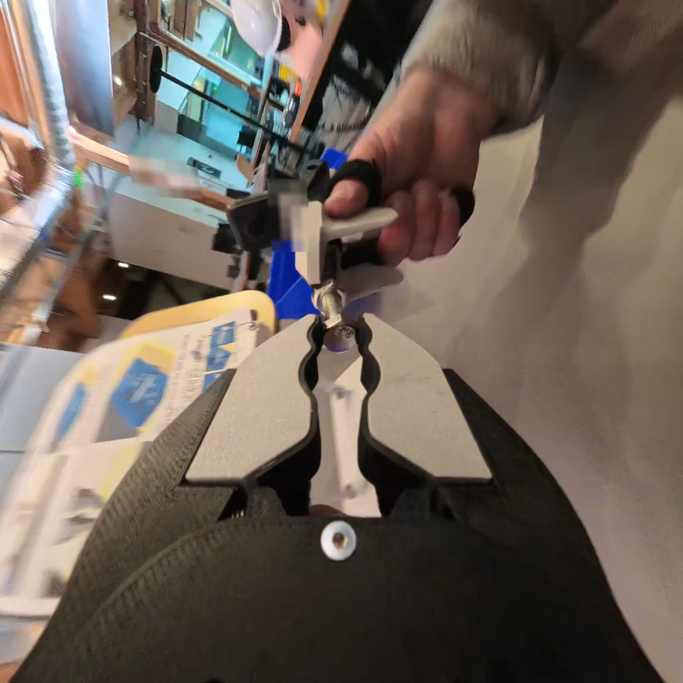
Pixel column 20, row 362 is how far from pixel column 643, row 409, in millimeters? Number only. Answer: 5421
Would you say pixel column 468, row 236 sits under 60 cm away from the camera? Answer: yes
